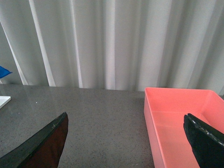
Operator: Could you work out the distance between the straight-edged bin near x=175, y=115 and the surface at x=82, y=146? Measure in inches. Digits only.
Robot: 13.8
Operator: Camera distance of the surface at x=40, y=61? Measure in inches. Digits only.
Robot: 27.6
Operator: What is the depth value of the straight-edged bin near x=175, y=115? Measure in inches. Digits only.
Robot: 20.6
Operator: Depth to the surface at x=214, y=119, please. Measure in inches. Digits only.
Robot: 18.3
